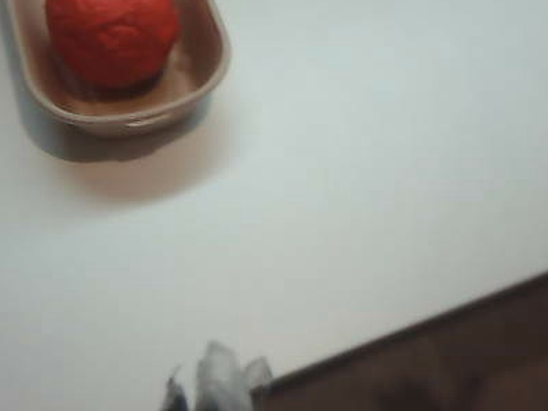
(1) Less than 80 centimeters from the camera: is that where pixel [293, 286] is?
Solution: Yes
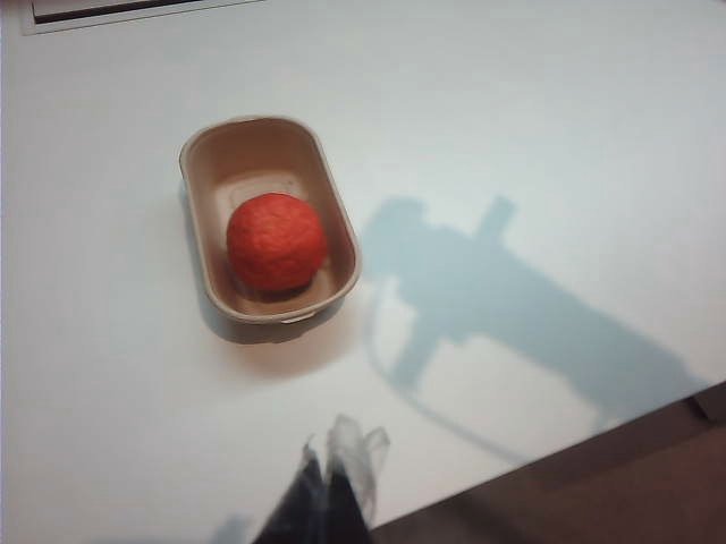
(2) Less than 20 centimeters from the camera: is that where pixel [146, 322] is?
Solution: No
